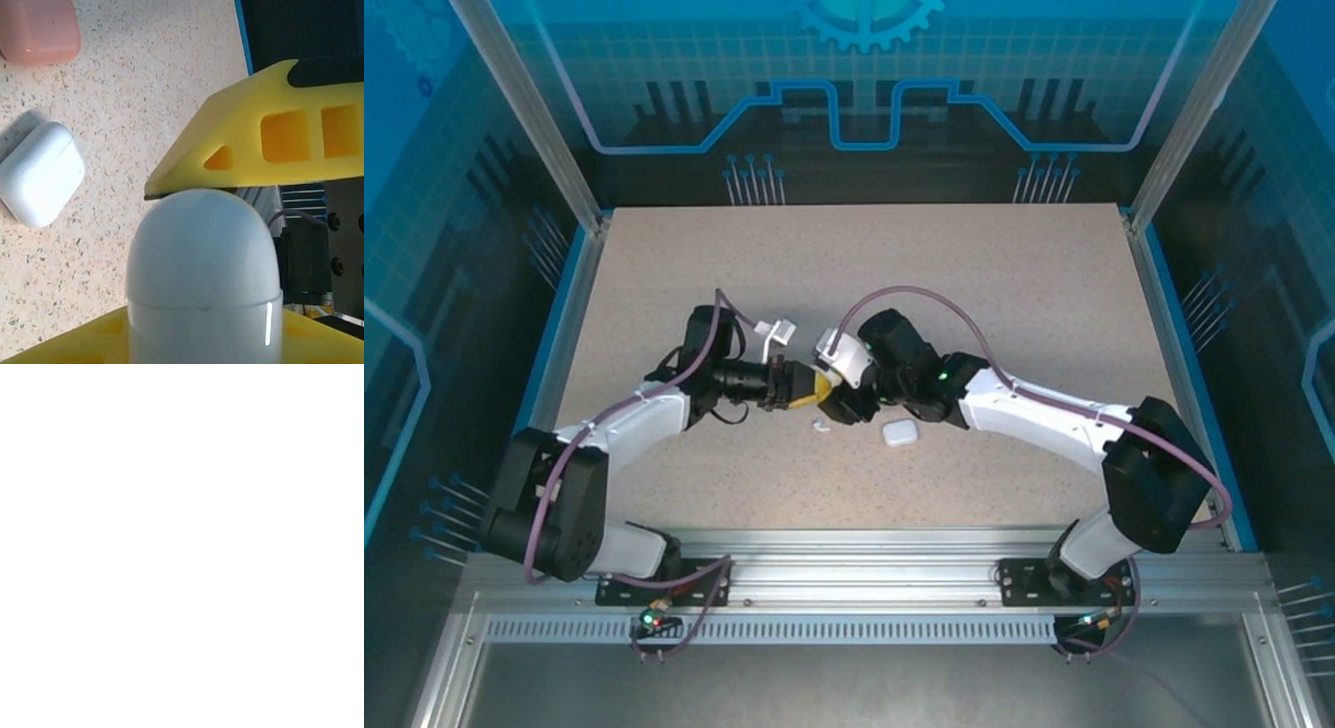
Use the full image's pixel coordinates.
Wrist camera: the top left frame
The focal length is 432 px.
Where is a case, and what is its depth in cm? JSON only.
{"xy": [203, 320], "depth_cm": 5.0}
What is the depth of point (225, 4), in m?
0.604
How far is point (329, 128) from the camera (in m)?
0.094
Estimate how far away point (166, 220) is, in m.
0.056
